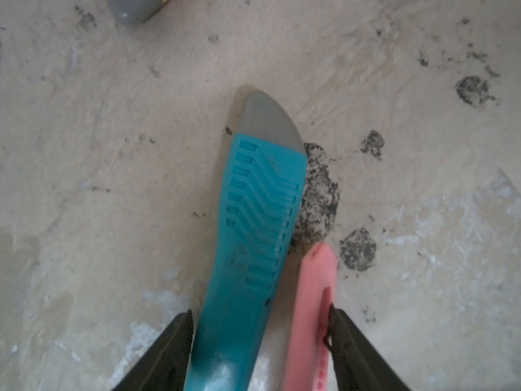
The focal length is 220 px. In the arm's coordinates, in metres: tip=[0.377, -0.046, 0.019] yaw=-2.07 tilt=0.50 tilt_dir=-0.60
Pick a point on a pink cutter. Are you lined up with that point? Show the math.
Pink cutter: at (308, 354)
Where the gripper would land: (258, 325)
Offset right in the picture: about 0.020 m
Offset up in the picture: about -0.007 m
Picture right, in the arm's axes = (cos(yaw), sin(yaw)) = (cos(-2.07), sin(-2.07)) = (-0.479, -0.878)
Picture up, in the arm's axes = (-sin(yaw), cos(yaw)) = (0.878, -0.479)
Move = offset right * picture right + offset up * picture up = 0.020 * (-0.479, -0.878) + (-0.007) * (0.878, -0.479) = (-0.016, -0.014) m
Target = tip + move = (0.377, -0.046) + (-0.016, -0.014) = (0.361, -0.060) m
Length of the move = sqrt((-0.016)^2 + (-0.014)^2) = 0.021 m
Lined up (within 0.02 m)? 0.021 >= 0.02, so no
